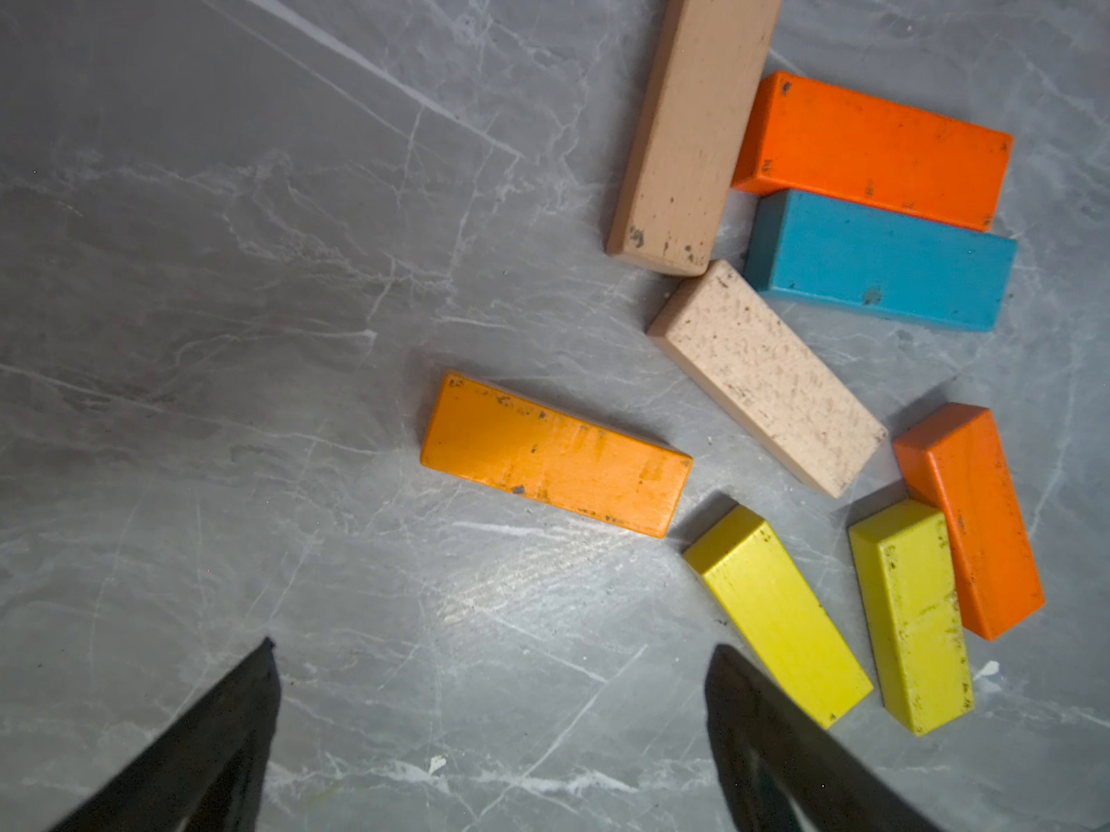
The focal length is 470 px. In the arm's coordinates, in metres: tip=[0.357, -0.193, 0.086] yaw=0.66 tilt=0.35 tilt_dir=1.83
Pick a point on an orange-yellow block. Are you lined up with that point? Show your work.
Orange-yellow block: at (504, 443)
Spot straight below the gripper: (469, 534)
Gap right in the picture ≈ 0.009 m
Gap up in the picture ≈ 0.033 m
Picture right, in the arm's axes = (cos(yaw), sin(yaw)) = (cos(0.66), sin(0.66)) = (0.790, 0.613)
Picture up, in the arm's axes = (-sin(yaw), cos(yaw)) = (-0.613, 0.790)
Move = gap right × picture right + gap up × picture up = 0.009 × (0.790, 0.613) + 0.033 × (-0.613, 0.790) = (-0.013, 0.032) m
Target = tip + move = (0.357, -0.193) + (-0.013, 0.032) = (0.344, -0.161) m
Length of the move = √((-0.013)² + 0.032²) = 0.035 m
Lined up (within 0.02 m)? 0.035 ≥ 0.02, so no
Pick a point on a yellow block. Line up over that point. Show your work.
Yellow block: at (740, 561)
Spot straight below the gripper: (469, 534)
Gap right in the picture ≈ 0.094 m
Gap up in the picture ≈ -0.010 m
Picture right, in the arm's axes = (cos(yaw), sin(yaw)) = (cos(0.66), sin(0.66)) = (0.790, 0.613)
Picture up, in the arm's axes = (-sin(yaw), cos(yaw)) = (-0.613, 0.790)
Move = gap right × picture right + gap up × picture up = 0.094 × (0.790, 0.613) + (-0.010) × (-0.613, 0.790) = (0.080, 0.050) m
Target = tip + move = (0.357, -0.193) + (0.080, 0.050) = (0.437, -0.143) m
Length of the move = √(0.080² + 0.050²) = 0.094 m
Already lined up (within 0.02 m)? 0.094 ≥ 0.02, so no
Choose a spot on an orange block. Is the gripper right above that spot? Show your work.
Orange block: at (952, 463)
Spot straight below the gripper: (469, 534)
Gap right in the picture ≈ 0.174 m
Gap up in the picture ≈ 0.021 m
Picture right, in the arm's axes = (cos(yaw), sin(yaw)) = (cos(0.66), sin(0.66)) = (0.790, 0.613)
Picture up, in the arm's axes = (-sin(yaw), cos(yaw)) = (-0.613, 0.790)
Move = gap right × picture right + gap up × picture up = 0.174 × (0.790, 0.613) + 0.021 × (-0.613, 0.790) = (0.125, 0.123) m
Target = tip + move = (0.357, -0.193) + (0.125, 0.123) = (0.482, -0.070) m
Length of the move = √(0.125² + 0.123²) = 0.175 m
Lined up (within 0.02 m)? 0.175 ≥ 0.02, so no
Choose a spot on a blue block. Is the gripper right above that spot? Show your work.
Blue block: at (832, 252)
Spot straight below the gripper: (469, 534)
Gap right in the picture ≈ 0.115 m
Gap up in the picture ≈ 0.088 m
Picture right, in the arm's axes = (cos(yaw), sin(yaw)) = (cos(0.66), sin(0.66)) = (0.790, 0.613)
Picture up, in the arm's axes = (-sin(yaw), cos(yaw)) = (-0.613, 0.790)
Move = gap right × picture right + gap up × picture up = 0.115 × (0.790, 0.613) + 0.088 × (-0.613, 0.790) = (0.037, 0.140) m
Target = tip + move = (0.357, -0.193) + (0.037, 0.140) = (0.394, -0.053) m
Length of the move = √(0.037² + 0.140²) = 0.145 m
Lined up (within 0.02 m)? 0.145 ≥ 0.02, so no
